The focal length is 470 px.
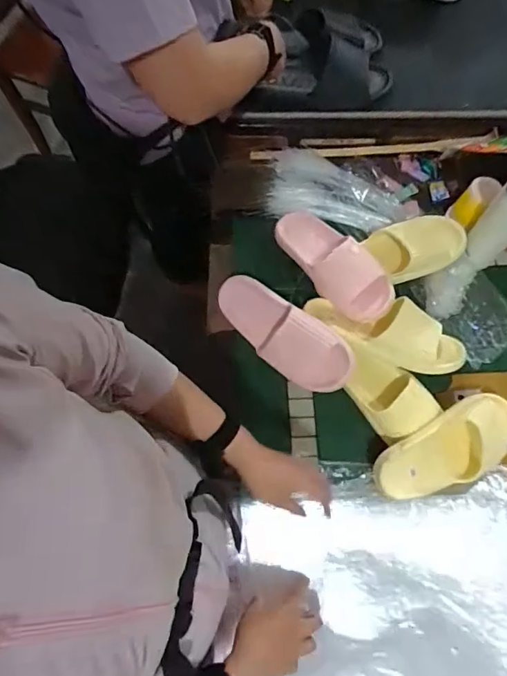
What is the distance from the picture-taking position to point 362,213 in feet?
2.810

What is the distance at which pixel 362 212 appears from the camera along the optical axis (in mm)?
856

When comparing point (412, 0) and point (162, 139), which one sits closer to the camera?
point (162, 139)

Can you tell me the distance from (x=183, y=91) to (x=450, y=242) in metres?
0.485

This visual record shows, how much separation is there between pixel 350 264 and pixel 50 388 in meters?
0.580

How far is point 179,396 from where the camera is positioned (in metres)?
0.508

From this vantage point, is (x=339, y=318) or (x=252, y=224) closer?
(x=339, y=318)

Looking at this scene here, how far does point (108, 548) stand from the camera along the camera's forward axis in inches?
12.11

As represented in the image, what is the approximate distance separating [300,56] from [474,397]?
0.654 meters

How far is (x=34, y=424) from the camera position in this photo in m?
0.256

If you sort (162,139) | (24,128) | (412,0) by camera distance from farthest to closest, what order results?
(24,128) → (412,0) → (162,139)

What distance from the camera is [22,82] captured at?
1361 mm

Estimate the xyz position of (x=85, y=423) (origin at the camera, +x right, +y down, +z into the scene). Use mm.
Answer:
(-106, 54, 293)

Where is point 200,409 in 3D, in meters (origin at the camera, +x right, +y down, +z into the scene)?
(-0.059, 0.080, 0.522)

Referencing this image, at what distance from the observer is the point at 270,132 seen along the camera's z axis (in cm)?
86.9

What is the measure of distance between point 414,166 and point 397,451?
574 millimetres

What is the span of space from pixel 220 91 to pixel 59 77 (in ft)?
3.442

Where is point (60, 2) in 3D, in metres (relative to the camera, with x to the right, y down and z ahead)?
(-0.232, -0.403, 0.559)

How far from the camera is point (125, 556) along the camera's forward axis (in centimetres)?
31.9

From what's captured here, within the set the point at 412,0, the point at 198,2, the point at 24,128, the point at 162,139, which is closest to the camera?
the point at 198,2

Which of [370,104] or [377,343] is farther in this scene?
[370,104]

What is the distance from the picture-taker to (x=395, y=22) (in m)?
0.954

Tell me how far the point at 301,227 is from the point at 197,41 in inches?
14.00
